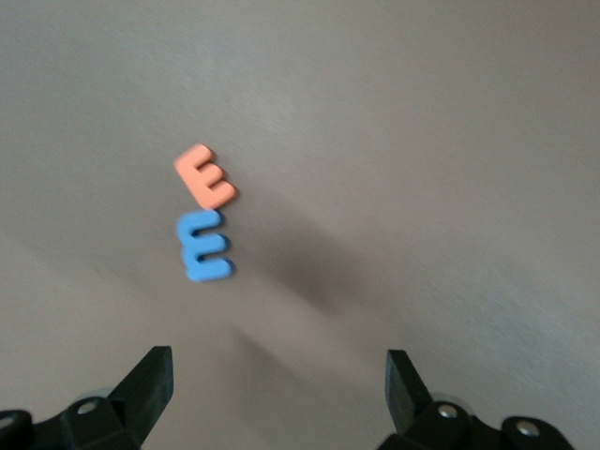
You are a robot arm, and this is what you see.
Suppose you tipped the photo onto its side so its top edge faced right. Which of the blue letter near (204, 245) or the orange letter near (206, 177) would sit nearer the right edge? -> The orange letter.
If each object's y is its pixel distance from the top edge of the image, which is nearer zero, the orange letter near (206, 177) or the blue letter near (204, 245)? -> The orange letter.
